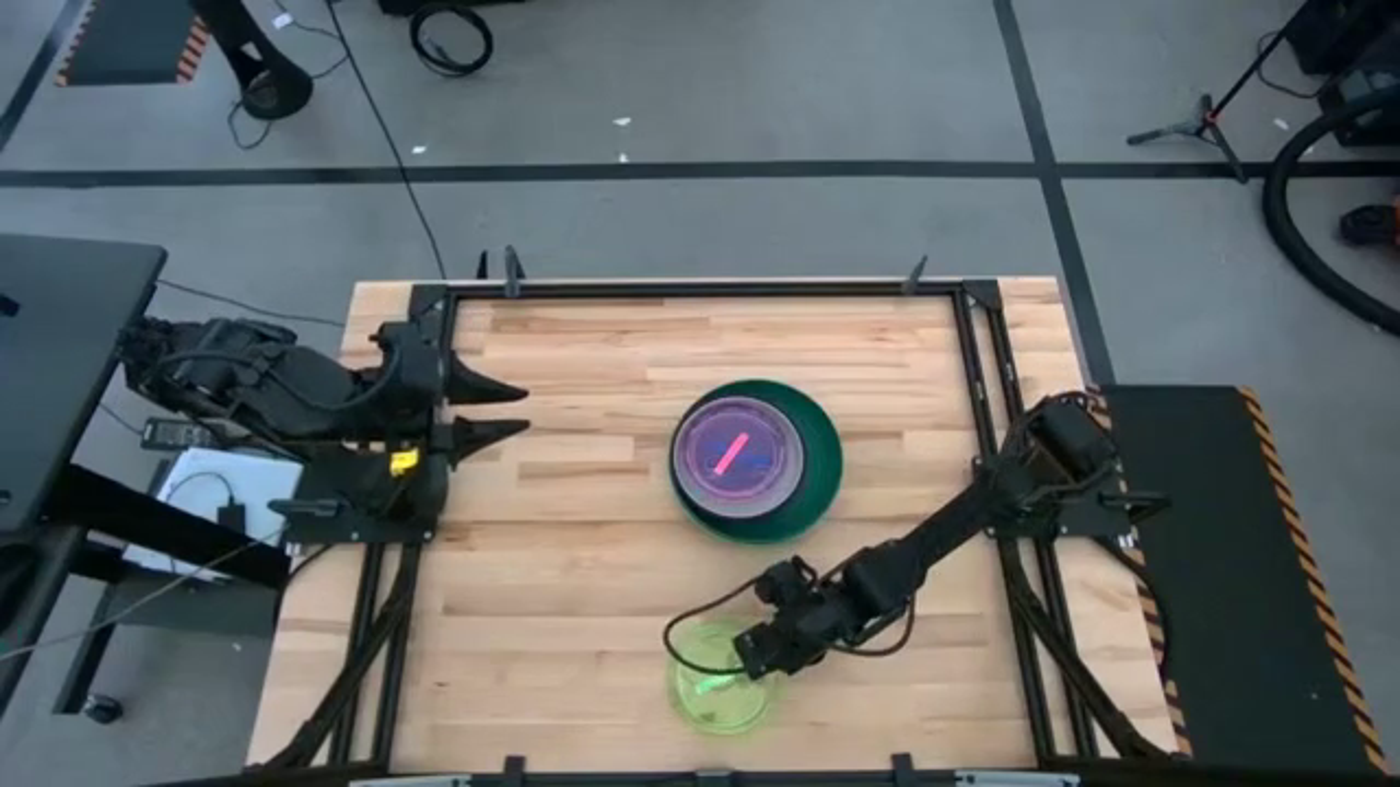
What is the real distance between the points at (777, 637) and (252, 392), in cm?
55.6
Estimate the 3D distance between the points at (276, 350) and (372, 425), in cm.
10.7
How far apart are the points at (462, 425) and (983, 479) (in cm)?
48.8
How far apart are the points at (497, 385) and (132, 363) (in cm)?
34.7
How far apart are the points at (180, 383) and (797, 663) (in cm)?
62.4
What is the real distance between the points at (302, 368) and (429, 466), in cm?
12.0
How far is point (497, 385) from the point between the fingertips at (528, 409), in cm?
3.6
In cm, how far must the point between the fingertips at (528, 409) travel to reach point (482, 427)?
5.3
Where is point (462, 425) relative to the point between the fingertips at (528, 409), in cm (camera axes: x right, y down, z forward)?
-4.2, 1.2, -5.8
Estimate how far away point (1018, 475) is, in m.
0.66
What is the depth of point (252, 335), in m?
0.56
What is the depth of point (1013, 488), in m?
0.66
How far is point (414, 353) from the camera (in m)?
0.55
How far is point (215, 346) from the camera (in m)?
0.54
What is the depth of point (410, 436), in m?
0.60
